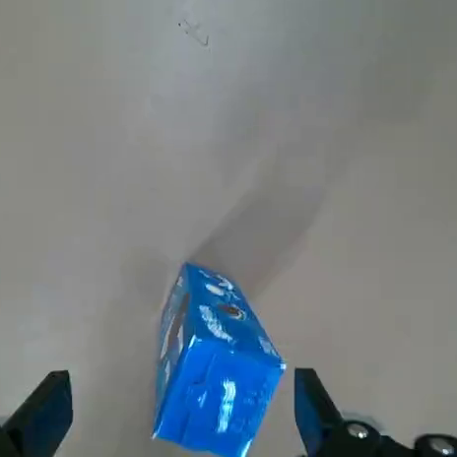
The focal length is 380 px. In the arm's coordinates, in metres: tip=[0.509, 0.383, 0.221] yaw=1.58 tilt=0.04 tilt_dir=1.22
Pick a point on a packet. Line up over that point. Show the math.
Packet: pixel (212, 379)
Spot straight below the gripper: (188, 322)
Error right in the picture ~ 0.012 m
Error up in the picture ~ -0.022 m
Picture right, in the arm's axes = (cos(yaw), sin(yaw)) = (cos(1.58), sin(1.58)) = (-0.009, 1.000)
Picture up, in the arm's axes = (-sin(yaw), cos(yaw)) = (-1.000, -0.009)
Move = error right * picture right + error up * picture up = 0.012 * (-0.009, 1.000) + (-0.022) * (-1.000, -0.009) = (0.022, 0.012) m
Target = tip + move = (0.509, 0.383) + (0.022, 0.012) = (0.531, 0.395) m
Distance to move = sqrt(0.022**2 + 0.012**2) = 0.025 m
Lined up already (within 0.02 m)? 0.025 >= 0.02, so no
